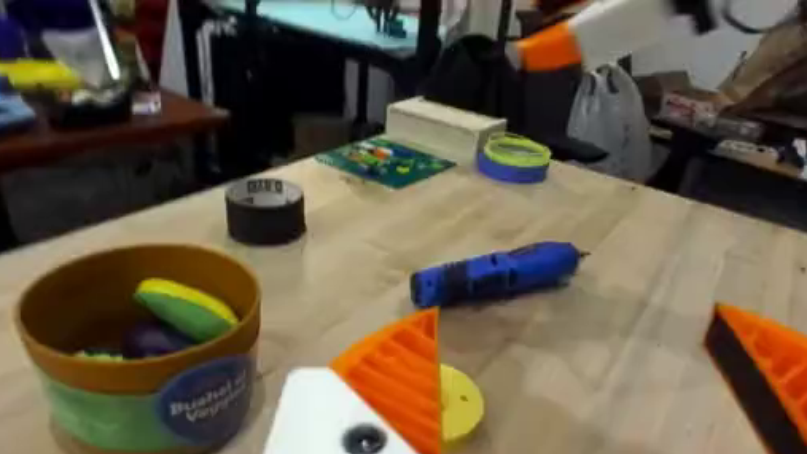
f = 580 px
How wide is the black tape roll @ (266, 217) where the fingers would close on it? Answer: 81 millimeters.
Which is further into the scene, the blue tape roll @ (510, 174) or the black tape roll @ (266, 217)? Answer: The blue tape roll.
